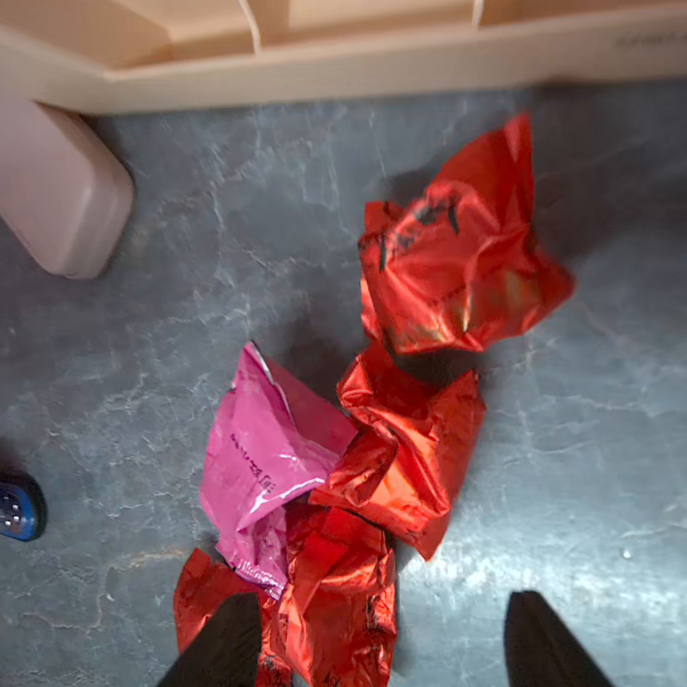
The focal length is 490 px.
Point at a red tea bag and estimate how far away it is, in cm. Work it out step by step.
Pixel: (459, 284)
Endpoints: (434, 180), (481, 349)
Size in the image = √((481 - 434)² + (349 - 180)²) = 175 px
Real size ≈ 5.4 cm
Distance from the camera = focal length × real size / size in the image = 490 × 5.4 / 175 = 15.1 cm
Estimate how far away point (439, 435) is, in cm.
16.8
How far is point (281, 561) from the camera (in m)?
0.205
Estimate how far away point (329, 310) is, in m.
0.225
